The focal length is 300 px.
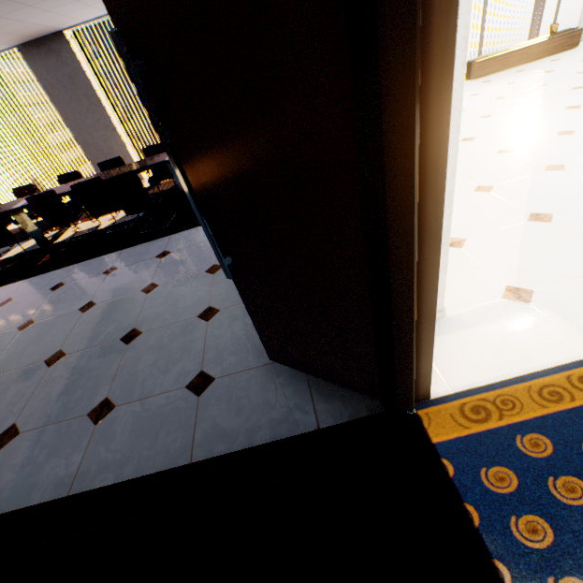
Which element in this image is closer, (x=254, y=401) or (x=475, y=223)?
(x=254, y=401)

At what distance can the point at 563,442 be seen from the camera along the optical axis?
133 cm

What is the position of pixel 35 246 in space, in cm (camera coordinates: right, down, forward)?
(-485, -84, 562)

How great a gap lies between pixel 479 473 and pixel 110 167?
22.9 feet

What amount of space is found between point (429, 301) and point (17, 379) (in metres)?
3.42

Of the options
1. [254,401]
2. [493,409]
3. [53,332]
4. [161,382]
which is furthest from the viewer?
[53,332]

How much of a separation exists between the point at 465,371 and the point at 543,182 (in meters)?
2.52

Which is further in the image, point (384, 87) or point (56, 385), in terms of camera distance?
point (56, 385)

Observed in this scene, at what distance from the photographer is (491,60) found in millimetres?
6829

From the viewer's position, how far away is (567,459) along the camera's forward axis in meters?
1.28

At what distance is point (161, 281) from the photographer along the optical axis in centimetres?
338

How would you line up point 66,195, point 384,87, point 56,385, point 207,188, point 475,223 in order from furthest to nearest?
point 66,195, point 475,223, point 56,385, point 207,188, point 384,87

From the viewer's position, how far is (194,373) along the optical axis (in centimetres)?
219

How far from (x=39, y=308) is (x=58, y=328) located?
786 mm

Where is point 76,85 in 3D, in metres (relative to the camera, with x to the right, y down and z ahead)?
(-4.64, -4.42, 6.43)

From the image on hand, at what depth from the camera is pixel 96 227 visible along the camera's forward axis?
18.0 feet

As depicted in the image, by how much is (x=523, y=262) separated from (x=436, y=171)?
1.89 m

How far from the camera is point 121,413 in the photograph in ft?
6.81

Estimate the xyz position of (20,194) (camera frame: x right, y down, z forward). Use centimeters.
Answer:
(-547, -195, 600)

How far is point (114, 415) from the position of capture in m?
2.07

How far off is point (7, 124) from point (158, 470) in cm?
7845

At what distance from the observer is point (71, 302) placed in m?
3.52

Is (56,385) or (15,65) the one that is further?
(15,65)
